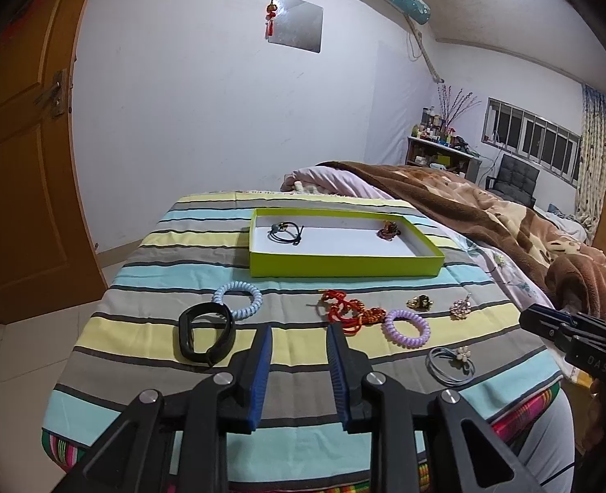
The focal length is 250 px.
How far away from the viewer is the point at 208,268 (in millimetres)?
303

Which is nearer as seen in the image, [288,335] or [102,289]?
[288,335]

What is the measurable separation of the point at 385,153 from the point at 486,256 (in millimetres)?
1896

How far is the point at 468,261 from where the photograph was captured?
15.37 inches

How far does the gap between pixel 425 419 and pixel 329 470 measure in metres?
0.109

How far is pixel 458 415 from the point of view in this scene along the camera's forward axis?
52 millimetres

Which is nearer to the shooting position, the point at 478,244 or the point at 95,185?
the point at 478,244

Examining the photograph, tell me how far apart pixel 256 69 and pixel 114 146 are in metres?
0.869

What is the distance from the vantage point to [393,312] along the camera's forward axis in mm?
258

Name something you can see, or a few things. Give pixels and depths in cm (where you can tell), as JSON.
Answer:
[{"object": "black band", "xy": [206, 338]}, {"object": "green tray", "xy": [344, 266], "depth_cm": 30.6}, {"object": "floor", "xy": [24, 352]}, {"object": "pale blue coil tie", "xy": [237, 300]}, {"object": "black hair tie", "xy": [286, 233]}, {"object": "red cord bracelet", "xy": [349, 311]}]

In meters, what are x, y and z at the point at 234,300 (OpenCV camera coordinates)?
(-0.074, 0.058, 0.262)

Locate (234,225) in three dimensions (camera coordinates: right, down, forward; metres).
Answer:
(-0.118, -0.037, 0.424)

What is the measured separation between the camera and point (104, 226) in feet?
3.368

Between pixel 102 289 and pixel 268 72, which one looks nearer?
pixel 102 289

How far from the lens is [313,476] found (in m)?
0.111

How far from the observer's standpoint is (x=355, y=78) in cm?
155.9

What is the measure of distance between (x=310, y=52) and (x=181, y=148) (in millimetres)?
1017

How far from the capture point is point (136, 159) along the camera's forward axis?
101.2cm
